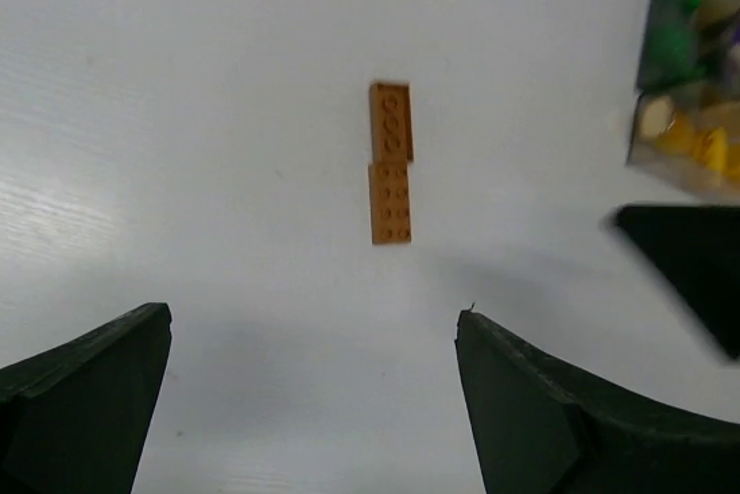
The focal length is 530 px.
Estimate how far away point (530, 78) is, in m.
0.491
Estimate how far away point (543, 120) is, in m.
0.498
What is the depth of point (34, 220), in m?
0.321
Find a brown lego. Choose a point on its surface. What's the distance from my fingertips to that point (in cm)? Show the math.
Where the fingertips would meet: at (310, 320), depth ≈ 14.9 cm
Brown lego: at (390, 182), depth ≈ 41.7 cm
Forward = object depth - fingertip depth = 41.7 - 14.9 = 26.8 cm
Right of the fingertips ≈ 5.2 cm
Down from the fingertips ≈ -7.8 cm
Straight-line distance = √(forward² + right² + down²) = √(26.8² + 5.2² + (-7.8)²) = 28.4 cm
